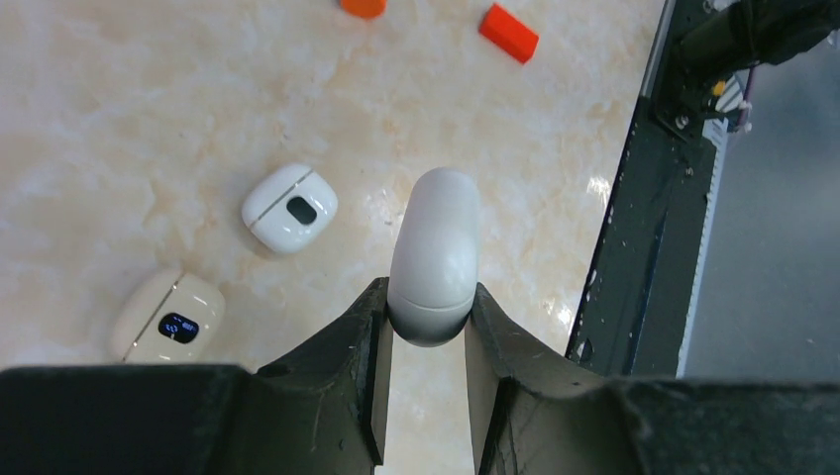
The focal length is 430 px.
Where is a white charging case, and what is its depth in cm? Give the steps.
Position in the image: (289, 207)
Opposite edges: (259, 238), (320, 177)
Apparent size = √((320 - 259)² + (238 - 177)²) = 86 px
Physical size ≈ 5.2 cm
Distance = focal length · physical size / apparent size = 430 · 5.2 / 86 = 26.0 cm
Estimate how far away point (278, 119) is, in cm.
28.1
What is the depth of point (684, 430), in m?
0.031
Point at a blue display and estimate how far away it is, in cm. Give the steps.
Position in the image: (179, 329)
Opposite edges: (161, 319), (195, 336)
Apparent size = √((195 - 161)² + (336 - 319)²) = 38 px
Physical size ≈ 1.9 cm
Distance = focal length · physical size / apparent size = 430 · 1.9 / 38 = 21.5 cm
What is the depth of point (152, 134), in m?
0.249
